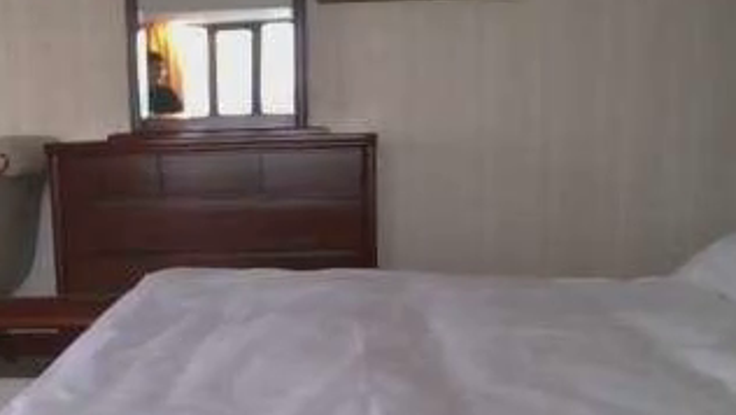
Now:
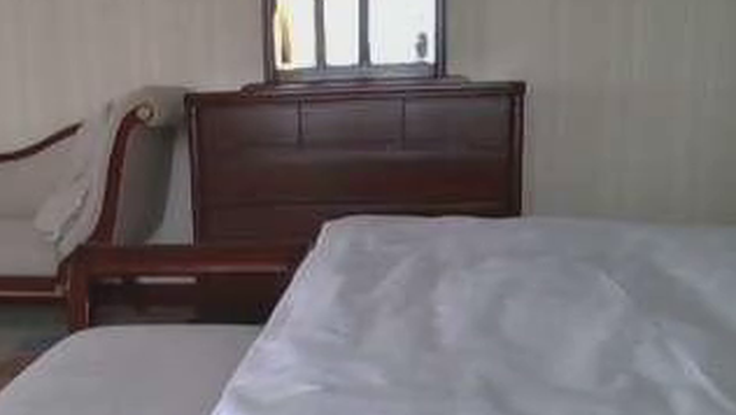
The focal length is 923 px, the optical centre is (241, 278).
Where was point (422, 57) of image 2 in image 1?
[284, 108]
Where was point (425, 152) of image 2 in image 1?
[282, 202]
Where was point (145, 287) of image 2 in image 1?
[13, 338]
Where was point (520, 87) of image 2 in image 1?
[372, 138]
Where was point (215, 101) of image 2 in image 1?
[77, 151]
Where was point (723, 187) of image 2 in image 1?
[572, 234]
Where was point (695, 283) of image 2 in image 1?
[444, 335]
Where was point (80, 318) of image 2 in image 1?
out of view
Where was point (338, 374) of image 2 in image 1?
out of view
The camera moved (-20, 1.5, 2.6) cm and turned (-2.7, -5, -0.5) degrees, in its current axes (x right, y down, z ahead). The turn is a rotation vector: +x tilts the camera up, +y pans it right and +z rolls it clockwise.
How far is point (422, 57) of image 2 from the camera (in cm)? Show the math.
Match in image 1: (284, 108)
Lens distortion: small
Corrected for the turn = (284, 108) rotated by (2.7, 5, 0.5) degrees = (368, 62)
Shift in x = 368 - 422 = -54 px
Pixels from centre = 368 - 241 = 127 px
Depth = (focal length × move right - pixels from centre × move ahead) / shift = (923 × (-20) - 127 × 2.6) / (-54) = (-18460 - 330.2) / (-54) = -18790.2 / (-54) = 348.0 cm
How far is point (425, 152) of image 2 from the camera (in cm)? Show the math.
Match in image 1: (282, 202)
Lens distortion: small
Corrected for the turn = (282, 202) rotated by (2.7, 5, 0.5) degrees = (365, 158)
Shift in x = 365 - 425 = -60 px
Pixels from centre = 365 - 241 = 124 px
Depth = (focal length × move right - pixels from centre × move ahead) / shift = (923 × (-20) - 124 × 2.6) / (-60) = (-18460 - 322.4) / (-60) = -18782.4 / (-60) = 313.0 cm
